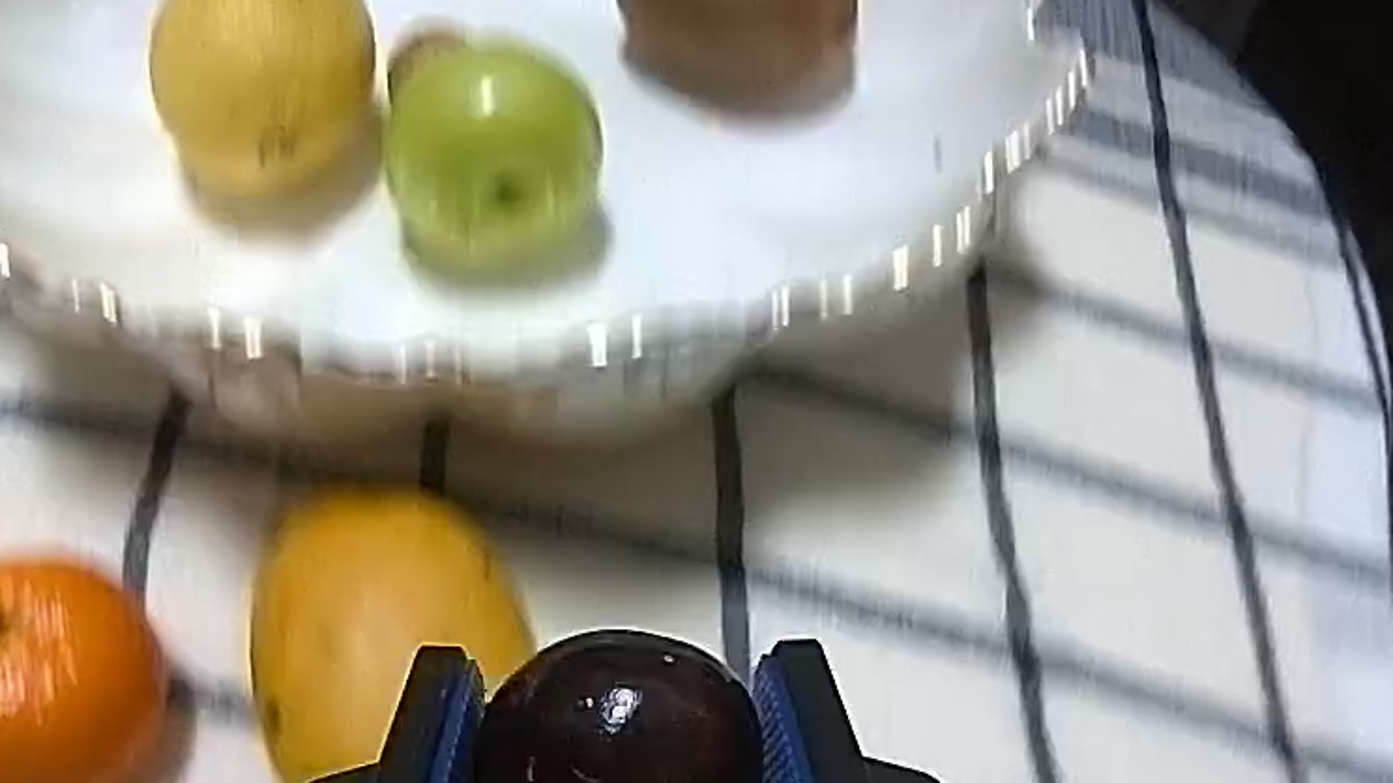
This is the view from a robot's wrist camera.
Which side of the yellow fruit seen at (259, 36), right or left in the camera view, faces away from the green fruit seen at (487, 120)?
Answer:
Left.
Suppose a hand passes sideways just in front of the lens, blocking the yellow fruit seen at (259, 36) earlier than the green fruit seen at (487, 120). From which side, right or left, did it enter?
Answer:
Left.
